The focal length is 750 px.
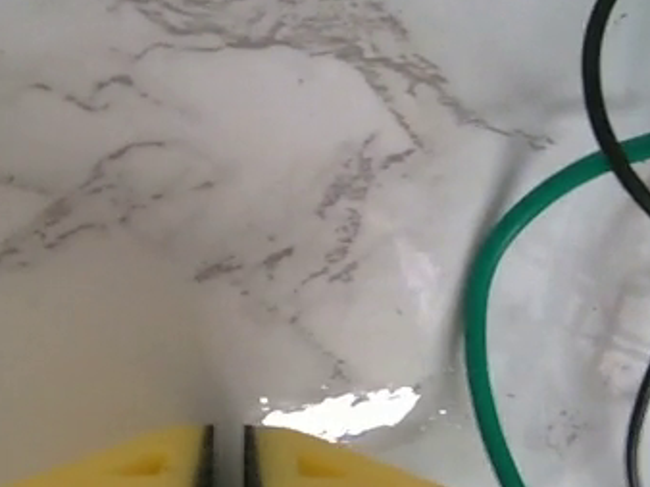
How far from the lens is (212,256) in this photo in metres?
0.087

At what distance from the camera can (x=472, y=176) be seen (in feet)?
0.334

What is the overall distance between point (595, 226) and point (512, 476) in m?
0.037

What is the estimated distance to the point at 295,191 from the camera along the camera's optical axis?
9.1 cm

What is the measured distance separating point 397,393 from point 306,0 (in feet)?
0.171

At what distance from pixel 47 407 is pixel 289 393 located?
3.0cm

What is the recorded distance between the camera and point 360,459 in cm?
8.2

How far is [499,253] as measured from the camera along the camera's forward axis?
10.4 centimetres

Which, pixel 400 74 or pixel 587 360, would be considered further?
pixel 587 360

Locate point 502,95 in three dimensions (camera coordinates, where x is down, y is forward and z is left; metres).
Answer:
(-0.019, 0.101, -0.023)

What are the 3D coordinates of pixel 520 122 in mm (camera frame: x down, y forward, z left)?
(-16, 104, -26)

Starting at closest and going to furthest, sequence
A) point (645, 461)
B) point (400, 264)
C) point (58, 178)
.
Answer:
1. point (58, 178)
2. point (400, 264)
3. point (645, 461)

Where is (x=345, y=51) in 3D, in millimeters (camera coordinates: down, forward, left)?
(-23, 90, -2)

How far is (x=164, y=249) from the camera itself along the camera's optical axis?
84 mm

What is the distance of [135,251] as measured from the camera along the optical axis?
0.272 ft

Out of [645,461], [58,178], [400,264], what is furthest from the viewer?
[645,461]

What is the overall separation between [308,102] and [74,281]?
34 millimetres

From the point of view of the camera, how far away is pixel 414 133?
9.6 cm

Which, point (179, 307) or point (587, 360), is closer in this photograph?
point (179, 307)

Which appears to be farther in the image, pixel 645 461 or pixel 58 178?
pixel 645 461

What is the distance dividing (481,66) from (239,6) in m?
0.034

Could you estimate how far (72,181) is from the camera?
3.08 inches

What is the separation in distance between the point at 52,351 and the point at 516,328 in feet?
0.210
